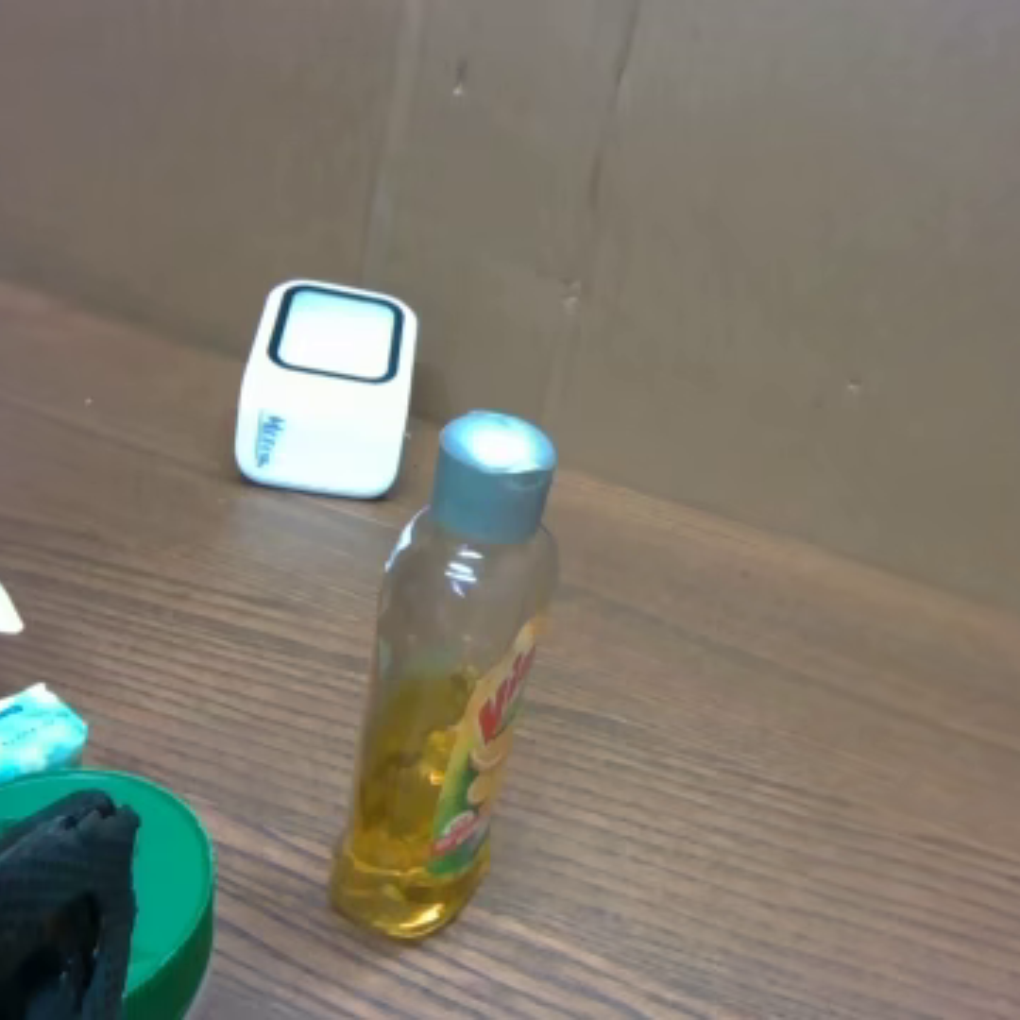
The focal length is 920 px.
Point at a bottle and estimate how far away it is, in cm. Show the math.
Location: (451, 681)
Endpoints: (376, 658), (522, 694)
Apparent size = sqrt((522 - 376)^2 + (694 - 658)^2) = 150 px
Physical size ≈ 4.1 cm
Depth = focal length * physical size / apparent size = 920 * 4.1 / 150 = 25.1 cm
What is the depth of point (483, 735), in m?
0.26
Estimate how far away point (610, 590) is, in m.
0.51
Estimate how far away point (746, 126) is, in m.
0.55
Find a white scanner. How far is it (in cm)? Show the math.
Location: (324, 389)
Endpoints: (242, 375), (409, 402)
Apparent size = sqrt((409 - 242)^2 + (402 - 375)^2) = 169 px
Physical size ≈ 9.0 cm
Depth = focal length * physical size / apparent size = 920 * 9.0 / 169 = 49.0 cm
